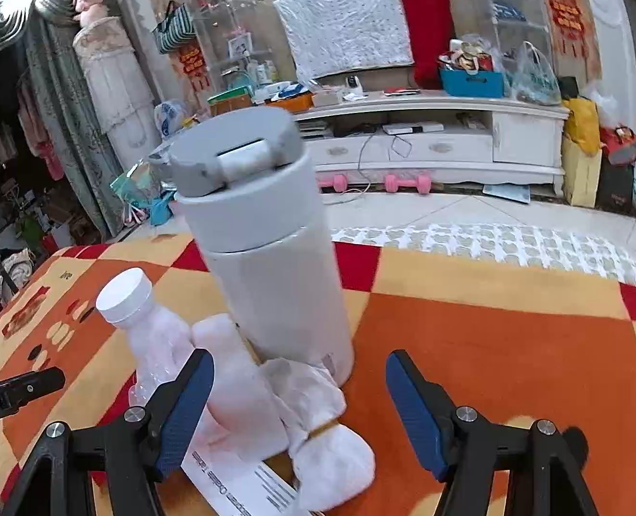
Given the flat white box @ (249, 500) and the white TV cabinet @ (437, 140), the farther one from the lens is the white TV cabinet.
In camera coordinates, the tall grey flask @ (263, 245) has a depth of 11.3 cm.
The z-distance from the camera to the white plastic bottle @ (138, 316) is 15.1 cm.
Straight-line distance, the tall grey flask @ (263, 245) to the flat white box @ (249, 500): 13.2 cm.
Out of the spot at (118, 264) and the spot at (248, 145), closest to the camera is the spot at (248, 145).
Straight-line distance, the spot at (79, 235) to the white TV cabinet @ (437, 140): 285.9 cm.
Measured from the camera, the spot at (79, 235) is 205.6 cm away.
